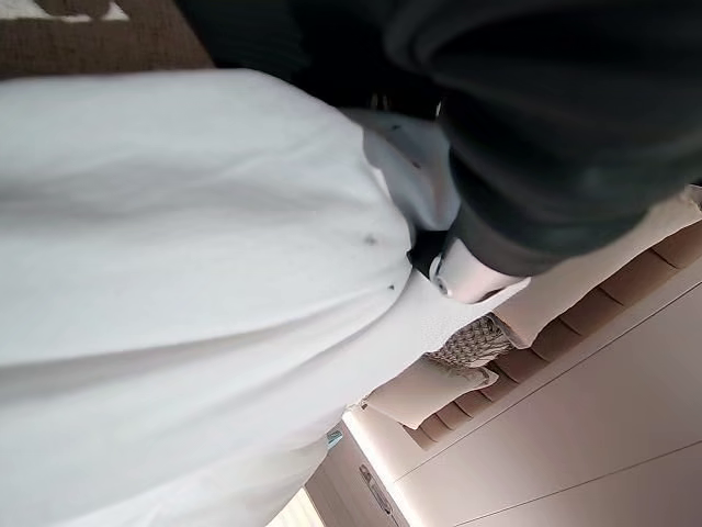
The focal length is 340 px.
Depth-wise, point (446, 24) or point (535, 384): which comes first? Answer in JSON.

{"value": "point (446, 24)"}

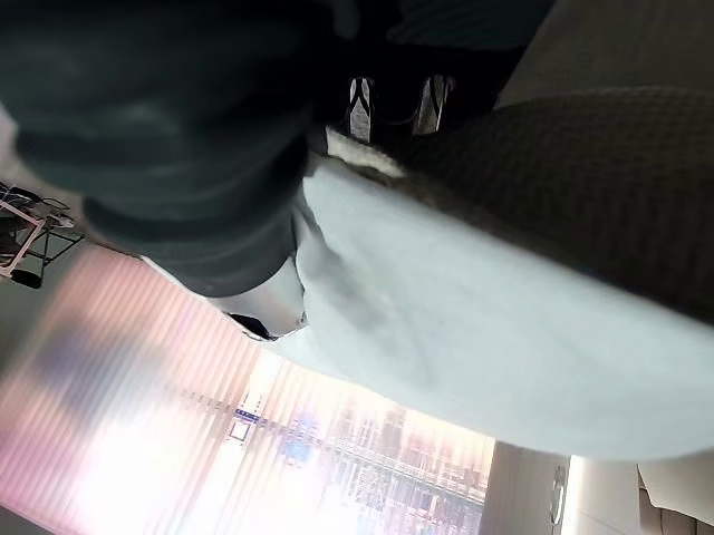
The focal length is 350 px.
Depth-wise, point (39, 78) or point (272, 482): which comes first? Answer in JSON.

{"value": "point (39, 78)"}

